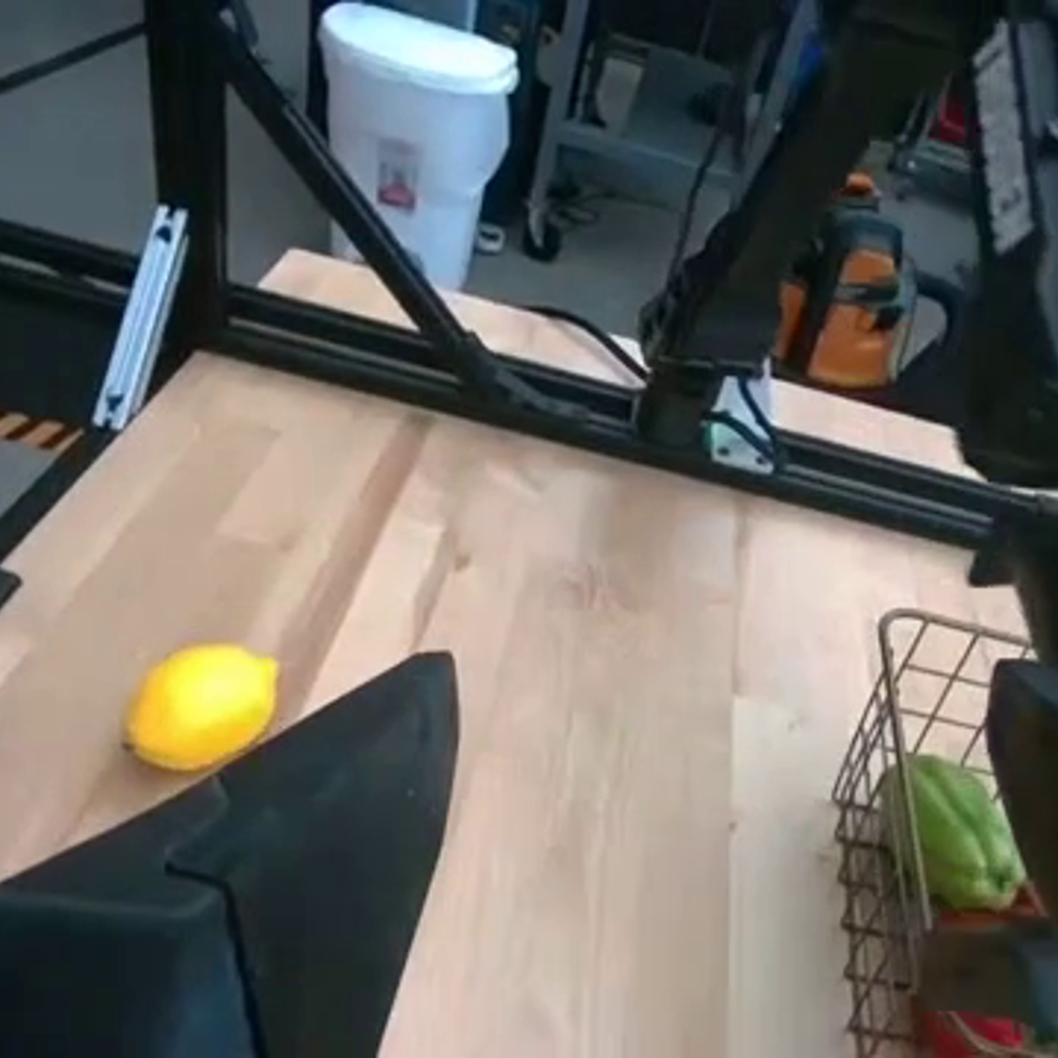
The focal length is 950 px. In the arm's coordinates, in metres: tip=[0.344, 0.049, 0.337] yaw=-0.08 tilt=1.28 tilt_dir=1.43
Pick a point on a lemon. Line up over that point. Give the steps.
Lemon: at (201, 715)
Where the gripper would land: below the picture
Error right in the picture ~ -0.155 m
Error up in the picture ~ 0.215 m
Picture right, in the arm's axes = (cos(yaw), sin(yaw)) = (cos(-0.08), sin(-0.08)) = (0.997, -0.080)
Picture up, in the arm's axes = (-sin(yaw), cos(yaw)) = (0.080, 0.997)
Move = error right * picture right + error up * picture up = -0.155 * (0.997, -0.080) + 0.215 * (0.080, 0.997) = (-0.137, 0.227) m
Target = tip + move = (0.344, 0.049) + (-0.137, 0.227) = (0.207, 0.276) m
Length of the move = sqrt((-0.137)**2 + 0.227**2) = 0.265 m
Lined up already (within 0.02 m)? 0.265 >= 0.02, so no
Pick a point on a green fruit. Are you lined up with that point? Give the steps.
Green fruit: at (971, 868)
Where the gripper would land: below the picture
Error right in the picture ~ 0.203 m
Error up in the picture ~ 0.180 m
Picture right, in the arm's axes = (cos(yaw), sin(yaw)) = (cos(-0.08), sin(-0.08)) = (0.997, -0.080)
Picture up, in the arm's axes = (-sin(yaw), cos(yaw)) = (0.080, 0.997)
Move = error right * picture right + error up * picture up = 0.203 * (0.997, -0.080) + 0.180 * (0.080, 0.997) = (0.217, 0.163) m
Target = tip + move = (0.344, 0.049) + (0.217, 0.163) = (0.561, 0.212) m
Length of the move = sqrt(0.217**2 + 0.163**2) = 0.271 m
Lined up (within 0.02 m)? 0.271 >= 0.02, so no
